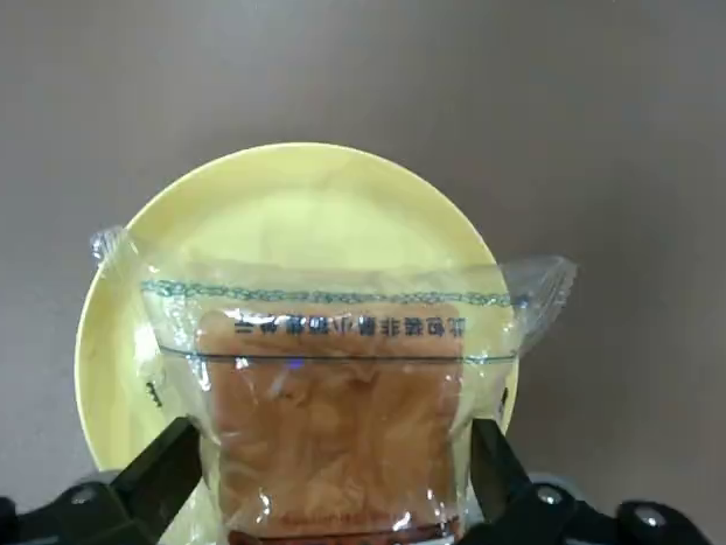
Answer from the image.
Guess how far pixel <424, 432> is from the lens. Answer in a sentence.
Judging by eye, pixel <424, 432> is 135 mm from the camera.
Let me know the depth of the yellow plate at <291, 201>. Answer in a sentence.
The yellow plate at <291, 201> has a depth from the camera of 205 mm.
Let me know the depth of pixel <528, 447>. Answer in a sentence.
In camera coordinates, pixel <528, 447> has a depth of 222 mm.
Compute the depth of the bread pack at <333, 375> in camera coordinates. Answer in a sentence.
From the viewpoint of this photo, the bread pack at <333, 375> is 133 mm away.
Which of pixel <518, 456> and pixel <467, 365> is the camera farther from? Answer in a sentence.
Depth comparison of pixel <518, 456> and pixel <467, 365>: the farther is pixel <518, 456>.
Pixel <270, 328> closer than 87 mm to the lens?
No.
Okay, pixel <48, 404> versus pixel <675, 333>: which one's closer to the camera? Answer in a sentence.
Weighing pixel <48, 404> against pixel <675, 333> for camera distance, the nearer is pixel <48, 404>.
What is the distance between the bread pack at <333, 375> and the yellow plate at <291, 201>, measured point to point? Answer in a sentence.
The distance of the bread pack at <333, 375> from the yellow plate at <291, 201> is about 99 mm.
